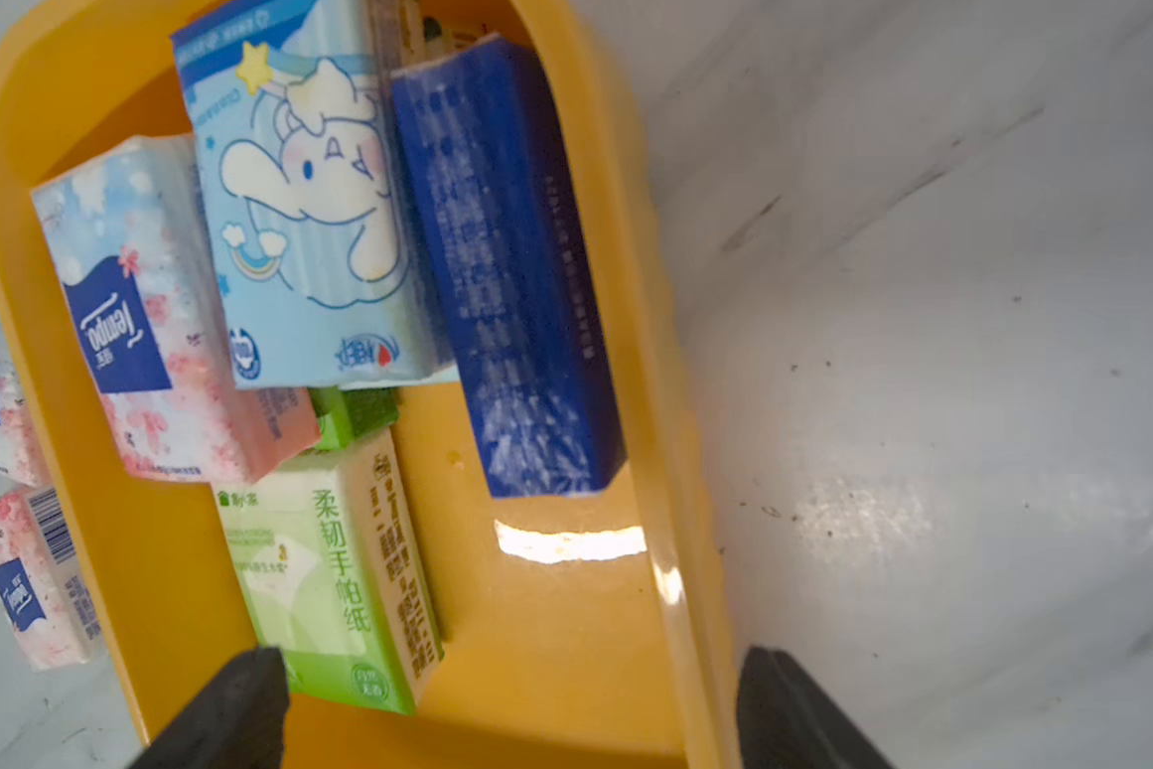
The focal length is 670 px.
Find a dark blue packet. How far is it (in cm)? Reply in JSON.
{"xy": [481, 135], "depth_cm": 10.9}
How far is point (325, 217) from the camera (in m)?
0.123
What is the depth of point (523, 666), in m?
0.200
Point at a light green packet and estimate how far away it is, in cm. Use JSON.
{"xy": [322, 540], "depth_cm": 17.4}
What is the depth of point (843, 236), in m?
0.138
